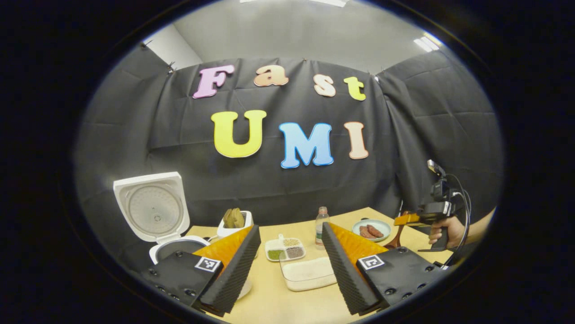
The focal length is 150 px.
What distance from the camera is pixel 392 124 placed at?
91.8 cm

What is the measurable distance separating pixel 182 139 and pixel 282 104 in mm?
721

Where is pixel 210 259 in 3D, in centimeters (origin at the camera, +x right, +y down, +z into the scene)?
(-5.2, 7.3, 6.5)

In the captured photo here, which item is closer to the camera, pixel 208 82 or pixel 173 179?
pixel 173 179

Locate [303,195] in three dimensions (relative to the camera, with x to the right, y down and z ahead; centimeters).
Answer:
(10.4, 23.1, 91.7)

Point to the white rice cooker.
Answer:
(177,245)

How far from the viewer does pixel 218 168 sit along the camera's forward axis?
0.808 metres

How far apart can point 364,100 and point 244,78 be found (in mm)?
961

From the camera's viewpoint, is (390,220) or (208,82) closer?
(390,220)

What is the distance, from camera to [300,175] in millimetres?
908

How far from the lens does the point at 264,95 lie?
0.865 m

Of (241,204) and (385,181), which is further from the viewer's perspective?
(385,181)

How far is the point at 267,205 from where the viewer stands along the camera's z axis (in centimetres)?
88.3

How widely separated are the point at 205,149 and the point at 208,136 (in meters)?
0.095

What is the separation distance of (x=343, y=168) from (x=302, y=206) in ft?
1.339

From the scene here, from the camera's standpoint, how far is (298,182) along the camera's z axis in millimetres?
908

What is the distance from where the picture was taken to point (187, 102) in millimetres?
746

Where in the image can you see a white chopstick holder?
(234, 224)

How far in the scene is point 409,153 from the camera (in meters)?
0.742
